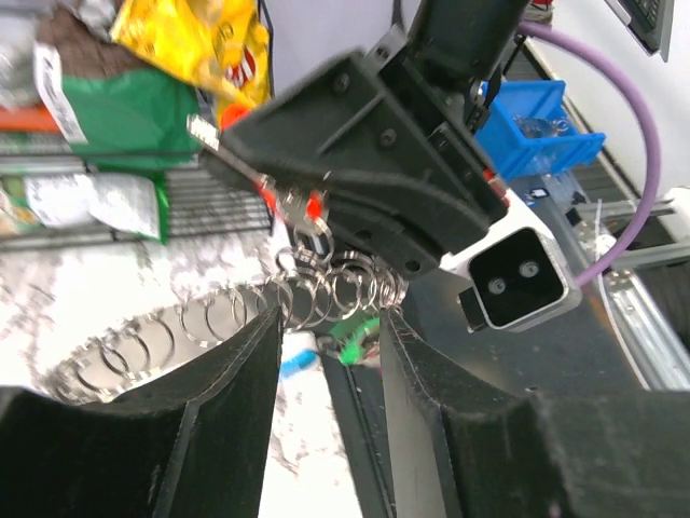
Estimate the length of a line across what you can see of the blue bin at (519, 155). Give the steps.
Real size: about 17.6 cm
Edges: (534, 81), (544, 172)
Size in the image = sqrt((544 - 534)^2 + (172 - 81)^2) = 92 px
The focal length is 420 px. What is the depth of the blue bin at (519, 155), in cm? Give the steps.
Depth = focal length * real size / size in the image = 420 * 17.6 / 92 = 80.3 cm
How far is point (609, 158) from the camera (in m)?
2.30
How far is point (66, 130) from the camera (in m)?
0.41
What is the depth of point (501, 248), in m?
0.22
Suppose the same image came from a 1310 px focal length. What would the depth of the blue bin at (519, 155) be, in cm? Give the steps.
Depth = focal length * real size / size in the image = 1310 * 17.6 / 92 = 250.6 cm
